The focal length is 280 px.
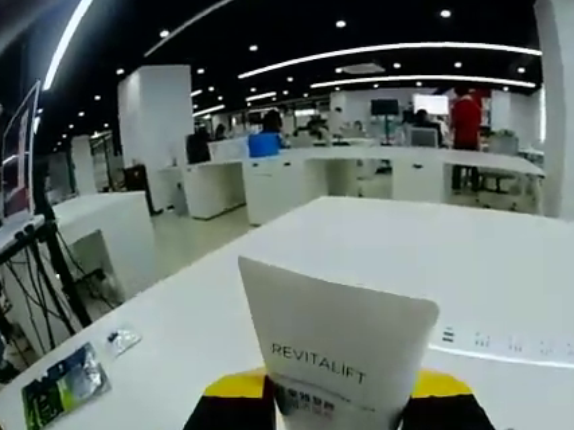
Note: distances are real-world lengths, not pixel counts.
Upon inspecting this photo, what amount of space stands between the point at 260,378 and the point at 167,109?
16.189 feet

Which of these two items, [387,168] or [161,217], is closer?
[161,217]

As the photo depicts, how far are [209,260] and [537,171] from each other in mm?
2168

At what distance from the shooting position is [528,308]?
10.15 inches

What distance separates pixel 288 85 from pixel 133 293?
4960 mm

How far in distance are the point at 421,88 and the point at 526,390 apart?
19.645 ft

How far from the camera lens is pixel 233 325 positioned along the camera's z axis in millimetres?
346

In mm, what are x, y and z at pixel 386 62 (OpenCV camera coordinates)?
(1850, -3172, 4927)

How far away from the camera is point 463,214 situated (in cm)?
64.1

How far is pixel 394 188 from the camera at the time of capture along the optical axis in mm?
2046

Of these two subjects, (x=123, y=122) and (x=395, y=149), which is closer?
(x=395, y=149)

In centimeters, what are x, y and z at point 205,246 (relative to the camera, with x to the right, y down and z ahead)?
(-81.4, 29.2, 271.1)

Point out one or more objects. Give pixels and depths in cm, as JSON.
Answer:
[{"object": "recessed socket strip", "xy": [530, 344], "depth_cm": 20.2}, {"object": "white tube", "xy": [335, 374], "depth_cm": 7.0}]

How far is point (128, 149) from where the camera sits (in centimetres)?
423.5

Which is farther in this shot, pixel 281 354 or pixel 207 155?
pixel 207 155

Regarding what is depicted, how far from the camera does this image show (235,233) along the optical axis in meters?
2.98

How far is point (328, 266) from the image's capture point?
469 mm

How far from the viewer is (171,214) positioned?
428.0 centimetres
